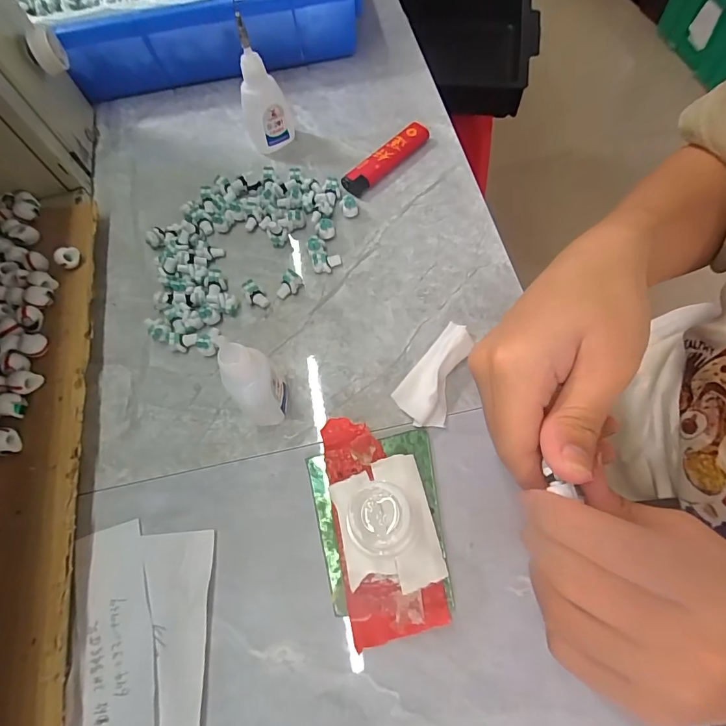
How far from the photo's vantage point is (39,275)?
273 mm

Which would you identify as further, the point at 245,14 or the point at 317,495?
the point at 245,14

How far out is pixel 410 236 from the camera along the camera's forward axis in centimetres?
29.0

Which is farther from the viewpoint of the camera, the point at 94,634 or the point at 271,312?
the point at 271,312

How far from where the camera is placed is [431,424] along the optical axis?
0.764ft

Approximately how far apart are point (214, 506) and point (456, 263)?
21.0 centimetres

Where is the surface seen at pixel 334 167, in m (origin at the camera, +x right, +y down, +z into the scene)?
(-0.022, -0.154, 0.327)

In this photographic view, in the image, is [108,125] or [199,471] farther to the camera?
[108,125]

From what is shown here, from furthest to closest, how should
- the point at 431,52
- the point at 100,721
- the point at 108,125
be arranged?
the point at 431,52 → the point at 108,125 → the point at 100,721

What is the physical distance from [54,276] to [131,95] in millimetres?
214

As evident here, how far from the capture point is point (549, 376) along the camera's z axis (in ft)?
0.554

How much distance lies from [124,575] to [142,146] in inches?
13.04

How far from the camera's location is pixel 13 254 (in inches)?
11.14

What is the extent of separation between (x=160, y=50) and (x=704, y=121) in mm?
412

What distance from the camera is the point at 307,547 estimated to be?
0.215 meters

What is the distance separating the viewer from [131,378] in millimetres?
264

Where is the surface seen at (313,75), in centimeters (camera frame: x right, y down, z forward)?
(-4.4, -25.7, 37.3)

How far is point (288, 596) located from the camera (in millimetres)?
207

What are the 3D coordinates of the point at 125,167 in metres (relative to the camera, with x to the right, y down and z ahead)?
(-0.197, -0.163, 0.346)

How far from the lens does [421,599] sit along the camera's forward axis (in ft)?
0.646

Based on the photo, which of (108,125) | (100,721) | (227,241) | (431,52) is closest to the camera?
(100,721)

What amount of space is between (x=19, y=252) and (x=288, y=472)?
0.241 meters

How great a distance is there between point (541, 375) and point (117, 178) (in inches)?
14.15
